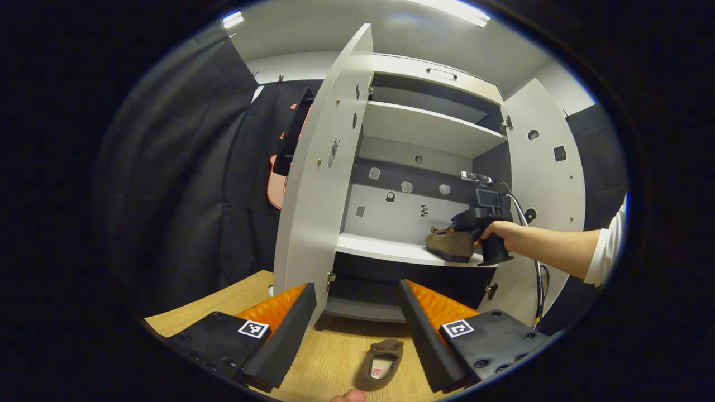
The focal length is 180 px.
Work out how far the surface at [362, 312] is from the camera's viewpoint.
Answer:
424 millimetres
what is distance of the surface at [436, 148] to the camera
Answer:
662 millimetres
What's the depth of the surface at [381, 309] in this frame?
Answer:
455 millimetres
Please determine how far apart the surface at [381, 309] and the surface at [447, 173] are.
Answer:
629 millimetres
From the surface at [436, 148], how far is the surface at [390, 145]?
Answer:
196 millimetres
need distance the surface at [287, 86] to the surface at [465, 197]
Answer:
1274 millimetres
How far back from the lens is the surface at [287, 86]?
Answer:
868 millimetres
If I'm looking through this camera, how far away is the surface at [447, 173]?
Answer:
669 millimetres
